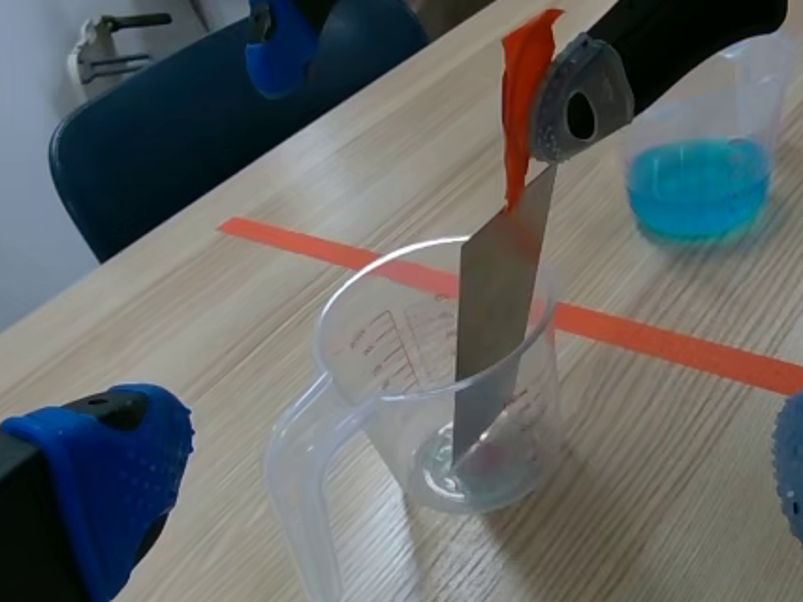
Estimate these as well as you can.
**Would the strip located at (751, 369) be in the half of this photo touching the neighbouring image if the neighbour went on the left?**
no

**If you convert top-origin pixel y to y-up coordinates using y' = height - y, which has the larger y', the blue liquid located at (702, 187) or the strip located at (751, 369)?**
the blue liquid

